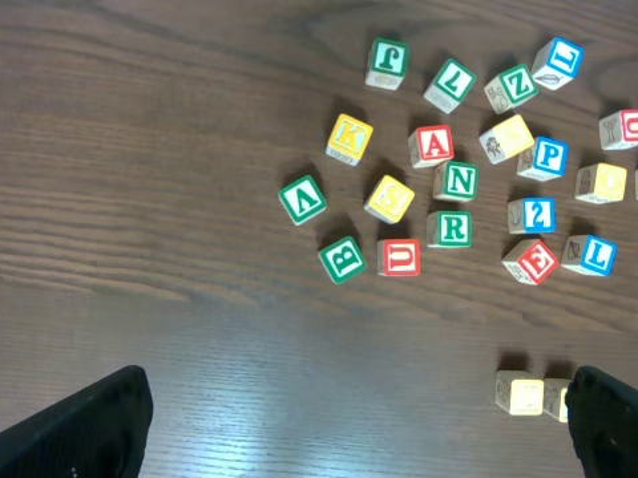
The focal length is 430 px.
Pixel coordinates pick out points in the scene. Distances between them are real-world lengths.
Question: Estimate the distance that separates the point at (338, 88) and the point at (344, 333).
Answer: approximately 22.0 cm

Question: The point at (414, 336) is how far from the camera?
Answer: approximately 38.3 cm

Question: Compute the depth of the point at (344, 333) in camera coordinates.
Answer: approximately 38.1 cm

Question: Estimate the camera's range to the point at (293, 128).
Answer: approximately 38.6 cm

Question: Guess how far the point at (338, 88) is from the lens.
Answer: approximately 38.9 cm

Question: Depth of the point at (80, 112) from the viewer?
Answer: approximately 37.7 cm

